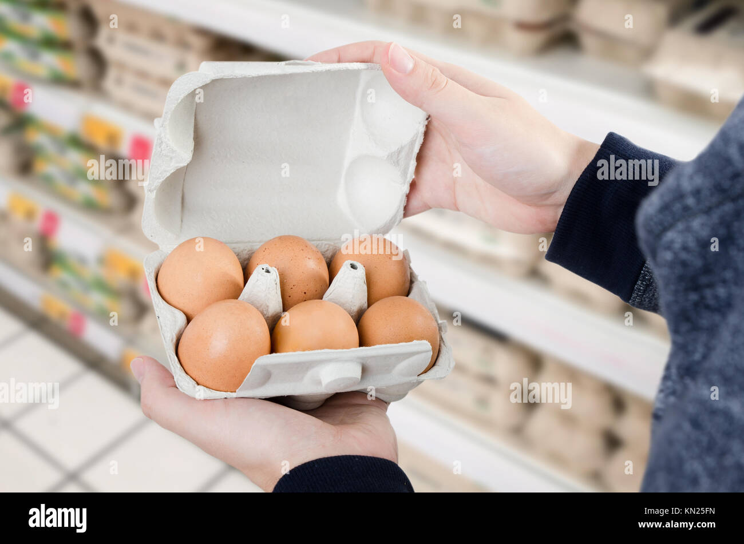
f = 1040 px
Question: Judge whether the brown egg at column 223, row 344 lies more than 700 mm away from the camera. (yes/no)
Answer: No.

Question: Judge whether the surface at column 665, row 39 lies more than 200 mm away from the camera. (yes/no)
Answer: Yes.

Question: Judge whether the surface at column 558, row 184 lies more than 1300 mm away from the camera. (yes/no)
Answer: No.

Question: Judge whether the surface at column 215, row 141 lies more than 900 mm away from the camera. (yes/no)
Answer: No.

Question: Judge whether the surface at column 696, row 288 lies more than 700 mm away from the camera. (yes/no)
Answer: No.

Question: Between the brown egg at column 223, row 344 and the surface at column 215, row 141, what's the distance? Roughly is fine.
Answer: 12 cm.

